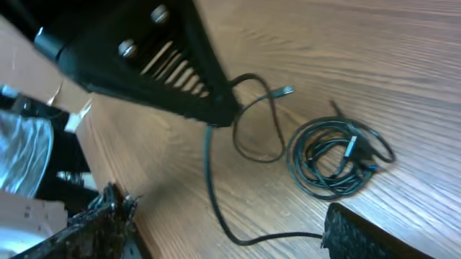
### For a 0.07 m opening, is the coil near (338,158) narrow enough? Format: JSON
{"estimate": false}

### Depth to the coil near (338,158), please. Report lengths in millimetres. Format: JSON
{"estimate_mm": 321}

